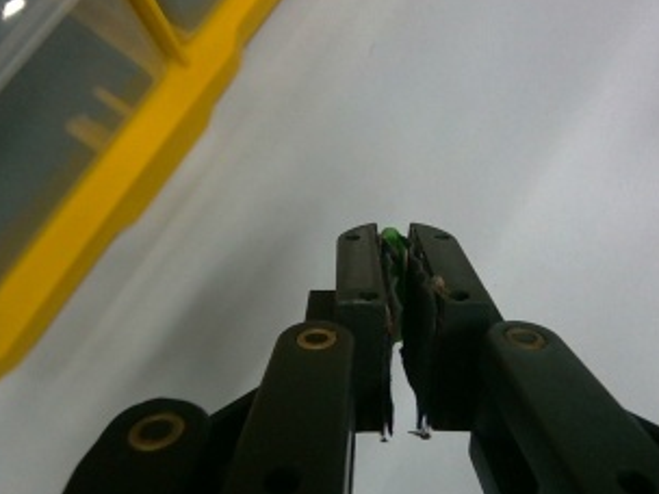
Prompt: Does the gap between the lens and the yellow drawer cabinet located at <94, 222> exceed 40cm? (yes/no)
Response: No.

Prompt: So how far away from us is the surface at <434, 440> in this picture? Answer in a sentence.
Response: From where the picture was taken, the surface at <434, 440> is about 18.0cm away.

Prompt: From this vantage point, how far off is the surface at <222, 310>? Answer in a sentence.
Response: The range from the camera to the surface at <222, 310> is 18.6cm.

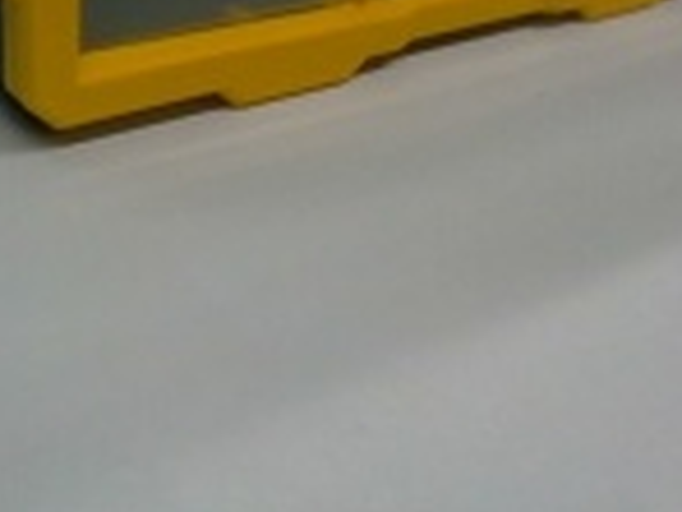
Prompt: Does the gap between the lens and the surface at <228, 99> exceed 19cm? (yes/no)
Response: Yes.

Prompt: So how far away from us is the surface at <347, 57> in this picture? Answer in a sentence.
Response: From where the picture was taken, the surface at <347, 57> is about 36.3cm away.

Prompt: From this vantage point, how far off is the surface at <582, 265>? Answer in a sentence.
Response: The range from the camera to the surface at <582, 265> is 30.7cm.

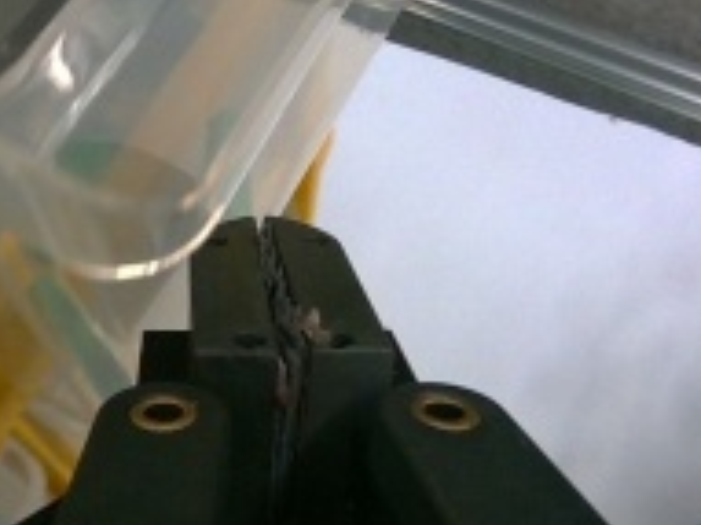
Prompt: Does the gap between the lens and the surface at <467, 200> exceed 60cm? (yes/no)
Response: No.

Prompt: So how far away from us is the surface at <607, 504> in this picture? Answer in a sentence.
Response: From where the picture was taken, the surface at <607, 504> is about 34.5cm away.

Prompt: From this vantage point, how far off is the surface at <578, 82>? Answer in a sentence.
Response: The range from the camera to the surface at <578, 82> is 125.4cm.

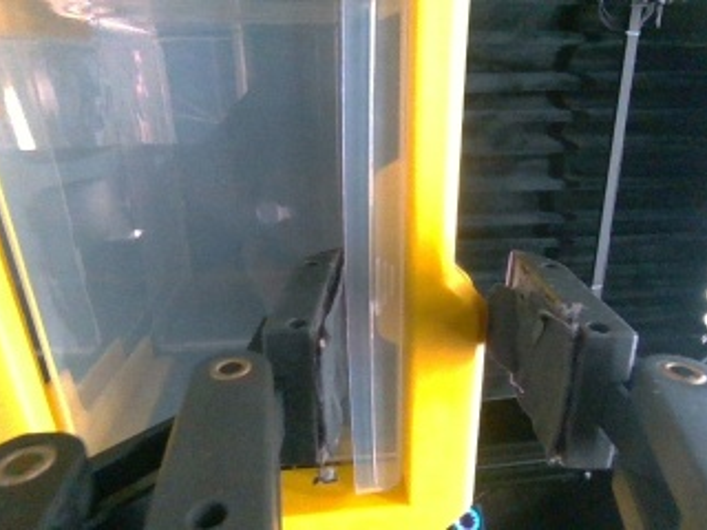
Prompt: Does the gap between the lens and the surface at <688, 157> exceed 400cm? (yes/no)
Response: No.

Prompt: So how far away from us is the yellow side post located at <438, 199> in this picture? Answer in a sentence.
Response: From where the picture was taken, the yellow side post located at <438, 199> is about 7.9cm away.

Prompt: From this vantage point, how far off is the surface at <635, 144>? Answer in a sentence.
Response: The range from the camera to the surface at <635, 144> is 211.2cm.

